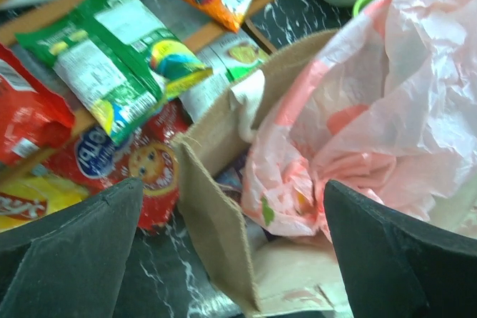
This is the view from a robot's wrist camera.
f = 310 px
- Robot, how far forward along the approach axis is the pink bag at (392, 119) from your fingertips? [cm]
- 10.2 centimeters
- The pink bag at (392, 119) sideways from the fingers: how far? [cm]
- right by 13.3 centimeters
